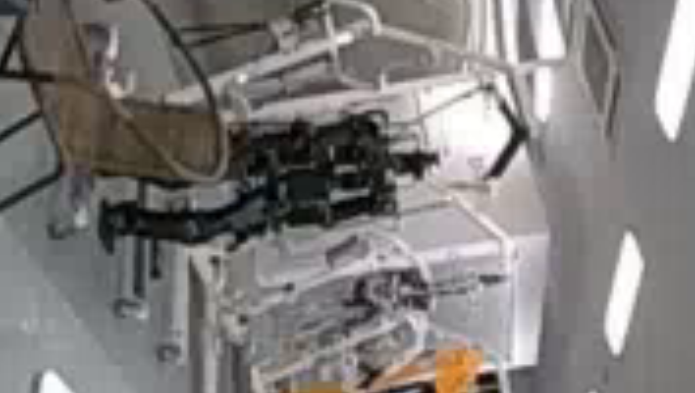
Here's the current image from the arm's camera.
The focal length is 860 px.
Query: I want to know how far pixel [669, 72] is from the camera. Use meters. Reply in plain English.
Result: The distance from the camera to pixel [669, 72] is 4.324 m.
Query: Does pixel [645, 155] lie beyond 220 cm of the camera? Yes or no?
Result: yes
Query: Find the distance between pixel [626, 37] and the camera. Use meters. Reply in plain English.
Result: Pixel [626, 37] sits 5.013 m from the camera.
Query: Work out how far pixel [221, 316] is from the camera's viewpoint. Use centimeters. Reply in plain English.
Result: Relative to the camera, pixel [221, 316] sits at a depth of 499.8 cm.
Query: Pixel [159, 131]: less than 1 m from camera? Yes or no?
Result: no
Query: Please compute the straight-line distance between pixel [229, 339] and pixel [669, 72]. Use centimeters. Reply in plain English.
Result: The distance separating pixel [229, 339] and pixel [669, 72] is roughly 289.1 cm.
